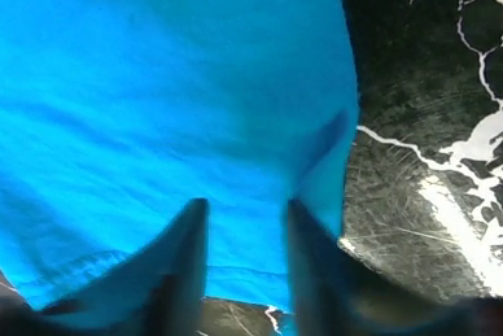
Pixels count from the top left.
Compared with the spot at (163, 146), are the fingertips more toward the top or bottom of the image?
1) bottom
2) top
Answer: 1) bottom
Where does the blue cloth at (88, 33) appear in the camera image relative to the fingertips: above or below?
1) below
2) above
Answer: 2) above
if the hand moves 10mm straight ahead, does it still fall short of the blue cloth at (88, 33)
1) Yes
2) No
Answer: 1) Yes
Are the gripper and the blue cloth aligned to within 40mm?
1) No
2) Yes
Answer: 1) No
